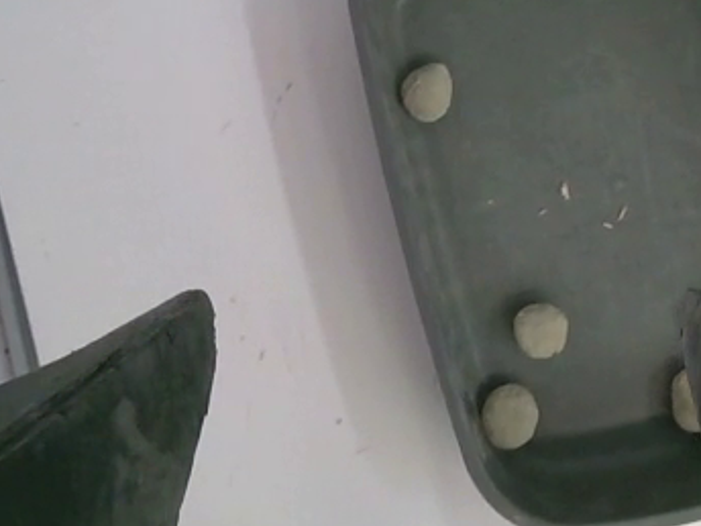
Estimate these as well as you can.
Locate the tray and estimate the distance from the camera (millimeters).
[616, 68], 450 mm
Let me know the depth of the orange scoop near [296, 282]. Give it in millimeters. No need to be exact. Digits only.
not in the image
